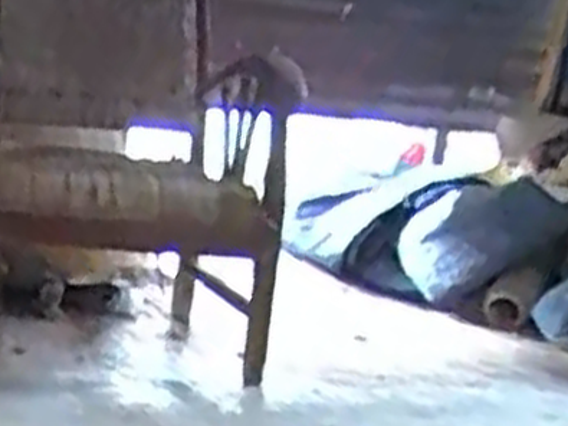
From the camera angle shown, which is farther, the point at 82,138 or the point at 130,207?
the point at 82,138

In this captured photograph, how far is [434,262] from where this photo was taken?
2.61 metres

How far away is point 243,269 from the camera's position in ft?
6.26

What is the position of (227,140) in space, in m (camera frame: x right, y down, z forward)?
(-0.118, -0.153, 2.362)

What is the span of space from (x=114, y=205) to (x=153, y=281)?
527 mm

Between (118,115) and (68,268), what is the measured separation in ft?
1.22

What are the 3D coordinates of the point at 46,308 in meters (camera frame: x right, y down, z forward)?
(-0.469, 0.190, 2.186)

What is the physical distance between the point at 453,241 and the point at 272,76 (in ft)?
2.05

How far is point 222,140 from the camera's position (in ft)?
7.67

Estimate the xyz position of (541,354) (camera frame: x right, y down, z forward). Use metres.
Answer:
(0.503, 0.280, 2.286)

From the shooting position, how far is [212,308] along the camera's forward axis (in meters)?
2.18

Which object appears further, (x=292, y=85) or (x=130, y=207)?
(x=292, y=85)

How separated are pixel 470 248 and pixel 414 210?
11.92 inches

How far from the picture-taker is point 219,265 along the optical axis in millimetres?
1969

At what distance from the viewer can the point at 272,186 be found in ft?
6.70

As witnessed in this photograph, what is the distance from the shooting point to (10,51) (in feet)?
7.85

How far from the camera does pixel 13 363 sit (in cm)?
183.0

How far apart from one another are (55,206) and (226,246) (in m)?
0.29

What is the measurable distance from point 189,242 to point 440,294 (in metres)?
0.93

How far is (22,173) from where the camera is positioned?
193.4 centimetres
